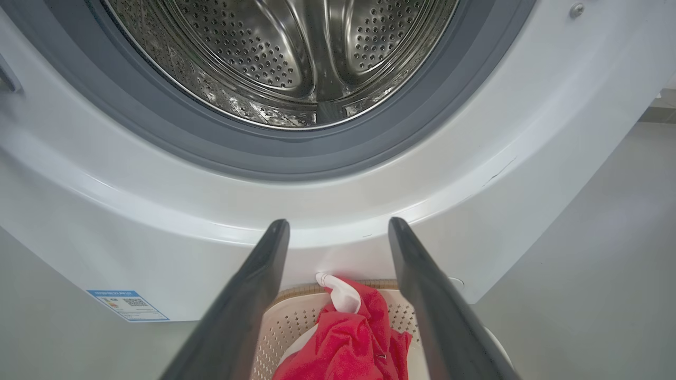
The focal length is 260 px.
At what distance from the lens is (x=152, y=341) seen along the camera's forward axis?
404 mm

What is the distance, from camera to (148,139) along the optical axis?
7.90 inches

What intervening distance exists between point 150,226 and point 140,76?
137 mm

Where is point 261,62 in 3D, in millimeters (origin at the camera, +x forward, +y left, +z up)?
(490, 149, 235)

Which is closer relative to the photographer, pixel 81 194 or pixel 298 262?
pixel 81 194

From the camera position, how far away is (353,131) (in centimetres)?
24.1

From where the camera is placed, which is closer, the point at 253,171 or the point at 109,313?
the point at 253,171

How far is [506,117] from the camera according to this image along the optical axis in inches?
8.17

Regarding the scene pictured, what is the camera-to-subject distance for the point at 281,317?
33.7 centimetres

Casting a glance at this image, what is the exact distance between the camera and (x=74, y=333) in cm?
40.2

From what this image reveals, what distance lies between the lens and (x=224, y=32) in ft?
1.492

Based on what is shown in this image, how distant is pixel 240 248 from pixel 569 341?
54.9cm

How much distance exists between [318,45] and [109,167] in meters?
0.385

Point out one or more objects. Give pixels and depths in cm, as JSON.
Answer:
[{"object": "drum", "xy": [295, 52], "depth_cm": 47.8}]

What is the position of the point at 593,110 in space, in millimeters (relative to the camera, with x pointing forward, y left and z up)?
(188, -194, 57)

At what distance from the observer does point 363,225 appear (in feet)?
0.929

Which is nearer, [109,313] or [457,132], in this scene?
[457,132]

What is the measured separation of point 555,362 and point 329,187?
0.475 meters
